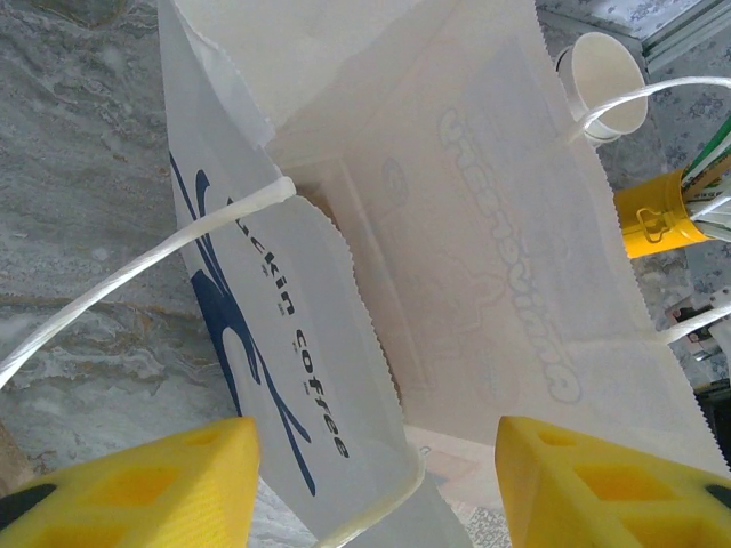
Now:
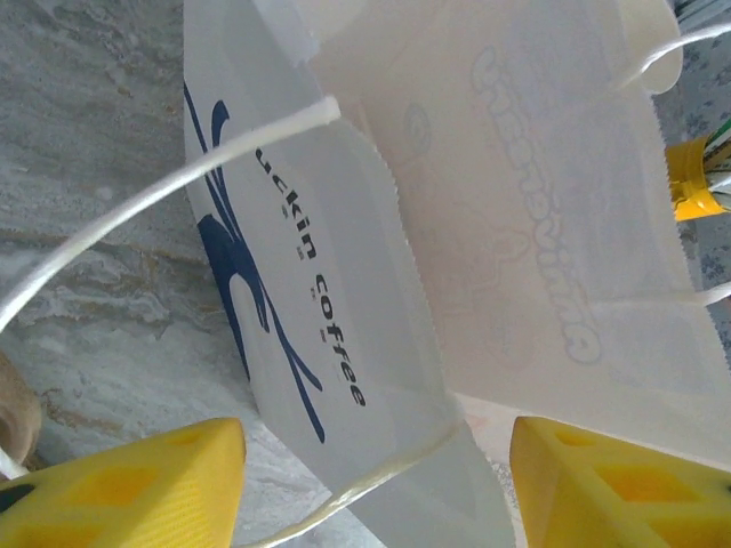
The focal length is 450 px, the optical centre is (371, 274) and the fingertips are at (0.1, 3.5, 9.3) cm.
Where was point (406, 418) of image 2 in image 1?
[380, 470]
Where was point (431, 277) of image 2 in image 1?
[419, 322]
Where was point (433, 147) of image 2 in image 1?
[409, 199]
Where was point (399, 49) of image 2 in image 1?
[371, 111]
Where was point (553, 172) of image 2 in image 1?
[519, 220]
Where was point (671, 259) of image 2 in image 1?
[631, 300]
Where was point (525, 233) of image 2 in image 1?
[501, 277]
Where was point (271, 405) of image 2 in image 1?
[266, 457]
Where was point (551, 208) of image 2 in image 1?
[520, 253]
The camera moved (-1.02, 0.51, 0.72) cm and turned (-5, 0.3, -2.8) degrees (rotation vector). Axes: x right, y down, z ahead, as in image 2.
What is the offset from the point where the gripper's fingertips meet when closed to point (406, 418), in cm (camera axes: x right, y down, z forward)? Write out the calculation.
Same point in image 1: (380, 470)
Lens distortion: small
Without the rotation = (380, 470) rotated by (5, -0.3, 2.8) degrees = (369, 425)
Disparity in x = 369 − 406 = -37 px
Pixels from centre = 369 − 371 = -2 px
Depth = (focal length × move right − pixels from centre × move ahead) / disparity = (450 × (-1.02) − (-2) × 0.72) / (-37) = (-459 − (-1.44)) / (-37) = -457.56 / (-37) = 12.4 cm
Right of the camera = (x − centre x) × depth / focal length = (406 − 371) × 12.4 / 450 = 1.0 cm
Down from the camera = (y − centre y) × depth / focal length = (418 − 274) × 12.4 / 450 = 4.0 cm
Offset = (right, down, depth) − fingertips = (1.0, 4.0, 12.4) − (0.1, 3.5, 9.3) = (0.9, 0.5, 3.1) cm
Between the fingers? no
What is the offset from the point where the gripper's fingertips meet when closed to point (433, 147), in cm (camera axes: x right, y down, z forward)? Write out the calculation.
Same point in image 1: (409, 199)
Lens distortion: small
Without the rotation = (409, 199) rotated by (5, -0.3, 2.8) degrees = (412, 160)
Disparity in x = 412 − 433 = -21 px
Pixels from centre = 412 − 371 = 41 px
Depth = (focal length × move right − pixels from centre × move ahead) / disparity = (450 × (-1.02) − 41 × 0.72) / (-21) = (-459 − 29.52) / (-21) = -488.52 / (-21) = 23.3 cm
Right of the camera = (x − centre x) × depth / focal length = (433 − 371) × 23.3 / 450 = 3.2 cm
Down from the camera = (y − centre y) × depth / focal length = (147 − 274) × 23.3 / 450 = -6.6 cm
Offset = (right, down, depth) − fingertips = (3.2, -6.6, 23.3) − (0.1, 3.5, 9.3) = (3.1, -10.1, 14.0) cm
Between the fingers? no
